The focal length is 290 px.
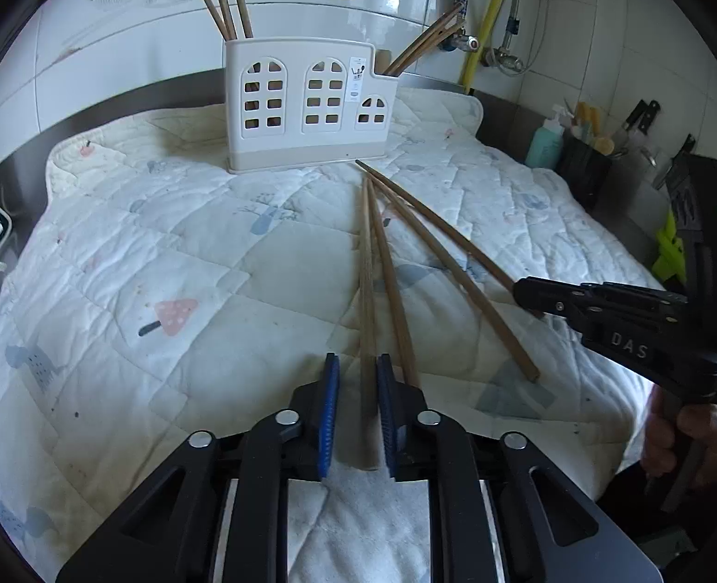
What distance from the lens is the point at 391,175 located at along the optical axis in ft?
0.941

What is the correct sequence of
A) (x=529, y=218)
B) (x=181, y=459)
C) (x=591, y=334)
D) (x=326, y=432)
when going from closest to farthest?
(x=181, y=459)
(x=326, y=432)
(x=591, y=334)
(x=529, y=218)

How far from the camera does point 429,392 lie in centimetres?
12.4

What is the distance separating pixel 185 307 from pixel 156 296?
0.077 ft

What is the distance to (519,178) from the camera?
361 millimetres

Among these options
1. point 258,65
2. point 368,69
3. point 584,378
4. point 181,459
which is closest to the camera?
point 181,459

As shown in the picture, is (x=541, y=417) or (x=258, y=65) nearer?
(x=541, y=417)

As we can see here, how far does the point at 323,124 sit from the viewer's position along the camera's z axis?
0.859 ft

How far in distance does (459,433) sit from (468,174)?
0.344m

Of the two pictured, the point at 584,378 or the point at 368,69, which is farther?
the point at 368,69

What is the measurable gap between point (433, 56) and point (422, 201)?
0.388m

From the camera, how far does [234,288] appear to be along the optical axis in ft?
0.498

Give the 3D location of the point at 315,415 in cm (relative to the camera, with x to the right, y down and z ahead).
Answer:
(-1.3, 3.6, 7.8)

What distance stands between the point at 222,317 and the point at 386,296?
0.091 meters

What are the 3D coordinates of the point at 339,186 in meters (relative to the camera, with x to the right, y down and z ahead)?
(-0.017, -0.096, 0.251)

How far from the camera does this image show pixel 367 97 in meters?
0.259

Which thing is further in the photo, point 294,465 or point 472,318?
point 472,318

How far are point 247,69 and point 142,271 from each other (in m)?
0.197

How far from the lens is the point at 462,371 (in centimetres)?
13.3

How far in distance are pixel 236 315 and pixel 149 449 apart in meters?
0.082

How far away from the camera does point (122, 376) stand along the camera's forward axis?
0.331ft

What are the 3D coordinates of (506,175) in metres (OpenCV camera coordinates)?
(0.221, -0.172, 0.359)

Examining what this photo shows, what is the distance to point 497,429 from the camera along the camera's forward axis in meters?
0.111
